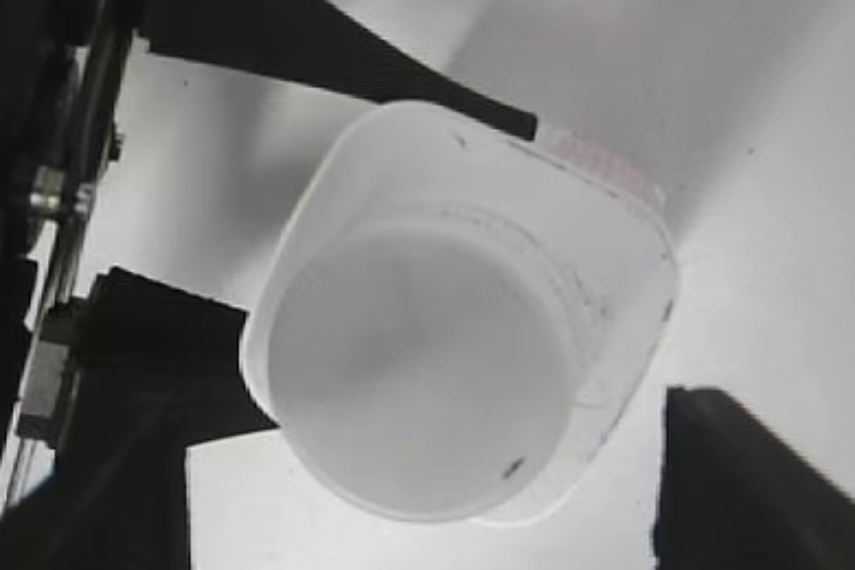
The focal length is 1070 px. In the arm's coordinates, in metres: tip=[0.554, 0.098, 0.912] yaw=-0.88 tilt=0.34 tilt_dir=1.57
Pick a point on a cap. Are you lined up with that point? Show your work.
Cap: at (411, 362)
Spot straight below the gripper: (447, 434)
Offset right in the image ≈ -0.005 m
Offset up in the image ≈ 0.008 m
Image right, in the arm's axes = (cos(yaw), sin(yaw)) = (cos(-0.88), sin(-0.88)) = (0.637, -0.771)
Image up, in the arm's axes = (-sin(yaw), cos(yaw)) = (0.771, 0.637)
Move = offset right × image right + offset up × image up = -0.005 × (0.637, -0.771) + 0.008 × (0.771, 0.637) = (0.003, 0.009) m
Goal = tip + move = (0.554, 0.098) + (0.003, 0.009) = (0.557, 0.107) m
Length of the move = √(0.003² + 0.009²) = 0.009 m
Lined up (within 0.02 m)? 0.009 < 0.02, so yes
